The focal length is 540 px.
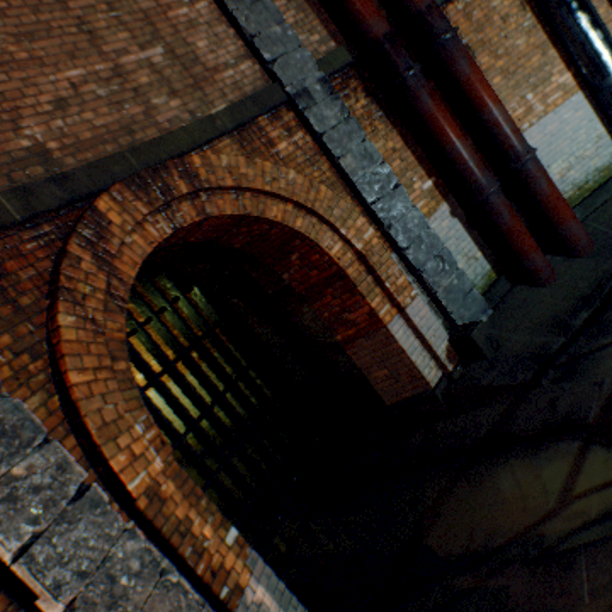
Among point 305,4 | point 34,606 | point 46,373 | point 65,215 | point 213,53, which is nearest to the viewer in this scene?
point 34,606

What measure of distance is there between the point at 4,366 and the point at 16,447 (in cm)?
70

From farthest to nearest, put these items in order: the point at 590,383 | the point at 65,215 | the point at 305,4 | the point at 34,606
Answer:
the point at 305,4, the point at 590,383, the point at 65,215, the point at 34,606

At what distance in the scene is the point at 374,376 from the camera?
7.91 meters

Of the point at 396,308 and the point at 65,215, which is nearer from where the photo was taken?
the point at 65,215

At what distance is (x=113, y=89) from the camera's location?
5.92 metres

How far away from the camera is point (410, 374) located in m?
7.59

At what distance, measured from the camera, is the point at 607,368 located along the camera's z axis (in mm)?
5794

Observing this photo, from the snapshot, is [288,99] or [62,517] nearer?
[62,517]

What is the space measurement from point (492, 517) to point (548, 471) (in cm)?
74

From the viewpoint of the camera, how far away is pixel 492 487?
236 inches

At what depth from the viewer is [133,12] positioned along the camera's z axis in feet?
20.8

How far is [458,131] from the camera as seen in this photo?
24.4 ft

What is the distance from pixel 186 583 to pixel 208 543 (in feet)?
1.39

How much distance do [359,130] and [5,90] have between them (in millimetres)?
4102

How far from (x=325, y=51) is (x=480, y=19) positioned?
2.71 m

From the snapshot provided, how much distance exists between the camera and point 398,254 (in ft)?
24.7

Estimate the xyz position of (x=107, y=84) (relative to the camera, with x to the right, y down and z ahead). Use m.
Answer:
(-2.05, -2.39, 5.90)

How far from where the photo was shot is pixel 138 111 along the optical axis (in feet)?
19.8

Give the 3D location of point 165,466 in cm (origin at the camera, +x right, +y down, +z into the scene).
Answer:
(-101, 117, 458)

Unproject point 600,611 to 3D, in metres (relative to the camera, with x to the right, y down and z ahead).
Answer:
(2.10, 2.12, 3.86)

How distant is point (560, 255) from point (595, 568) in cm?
517

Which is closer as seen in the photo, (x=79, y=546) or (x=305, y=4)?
(x=79, y=546)
